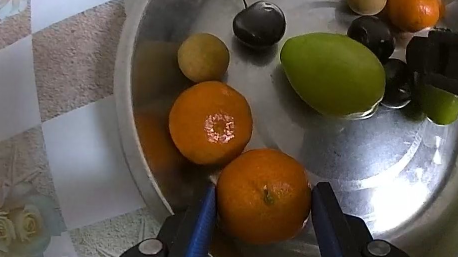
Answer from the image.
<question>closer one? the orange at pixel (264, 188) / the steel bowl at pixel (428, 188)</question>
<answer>orange</answer>
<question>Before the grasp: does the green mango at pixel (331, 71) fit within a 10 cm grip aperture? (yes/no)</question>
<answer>yes</answer>
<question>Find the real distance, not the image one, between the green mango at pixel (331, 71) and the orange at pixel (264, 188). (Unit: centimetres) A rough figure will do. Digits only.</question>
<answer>6</answer>
